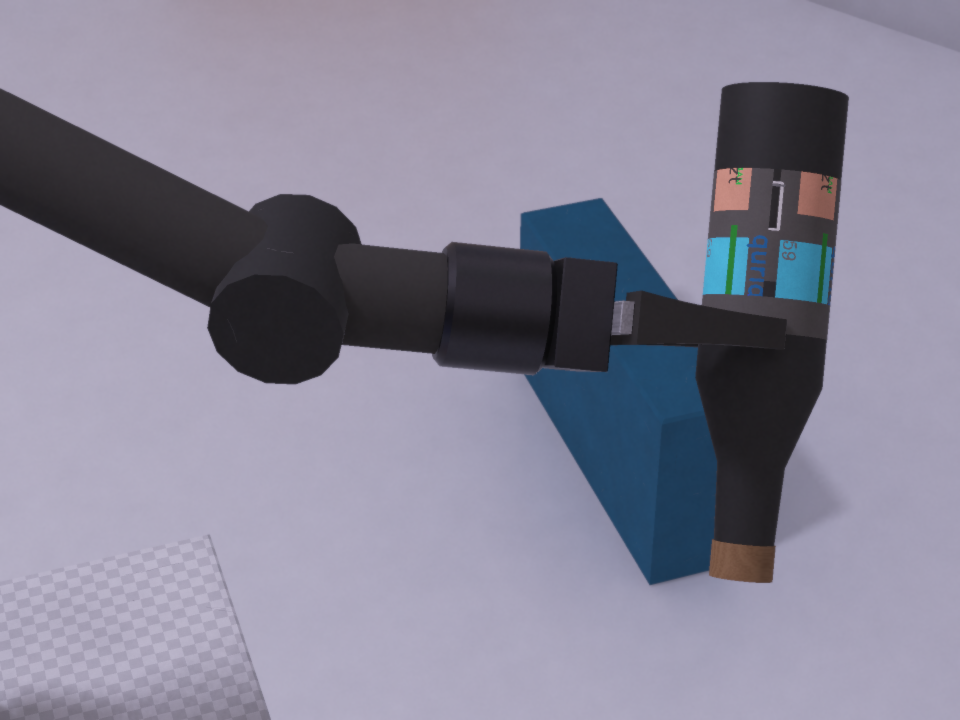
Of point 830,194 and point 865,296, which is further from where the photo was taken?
point 865,296

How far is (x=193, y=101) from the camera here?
10.380ft

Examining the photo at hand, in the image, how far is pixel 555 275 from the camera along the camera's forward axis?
82.3cm

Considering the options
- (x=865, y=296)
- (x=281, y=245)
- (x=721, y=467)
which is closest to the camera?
(x=281, y=245)

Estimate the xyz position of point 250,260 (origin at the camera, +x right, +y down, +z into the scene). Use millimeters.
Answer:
(-101, -44, 793)

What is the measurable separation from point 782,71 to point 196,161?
3.475 ft

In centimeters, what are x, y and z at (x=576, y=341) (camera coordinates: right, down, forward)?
(4.3, -0.8, 81.0)

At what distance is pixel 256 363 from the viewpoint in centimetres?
81.1

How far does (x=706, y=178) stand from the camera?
295.7 centimetres

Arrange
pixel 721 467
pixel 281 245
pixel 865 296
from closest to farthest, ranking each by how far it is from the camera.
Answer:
pixel 281 245 → pixel 721 467 → pixel 865 296

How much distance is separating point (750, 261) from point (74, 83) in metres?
2.57

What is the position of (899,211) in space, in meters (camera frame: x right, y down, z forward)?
(0.667, -0.236, 2.877)

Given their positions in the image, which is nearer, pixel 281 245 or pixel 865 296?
pixel 281 245

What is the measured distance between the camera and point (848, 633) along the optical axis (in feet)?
7.03

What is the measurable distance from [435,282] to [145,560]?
491 millimetres

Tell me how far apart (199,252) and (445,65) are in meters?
2.52

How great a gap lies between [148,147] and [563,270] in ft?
7.64

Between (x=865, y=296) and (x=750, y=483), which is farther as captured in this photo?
(x=865, y=296)

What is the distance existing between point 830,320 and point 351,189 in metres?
0.81

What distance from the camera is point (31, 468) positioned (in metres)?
2.38

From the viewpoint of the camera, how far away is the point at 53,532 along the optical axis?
2283mm

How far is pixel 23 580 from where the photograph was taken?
1209 millimetres

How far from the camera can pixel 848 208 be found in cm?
288.4
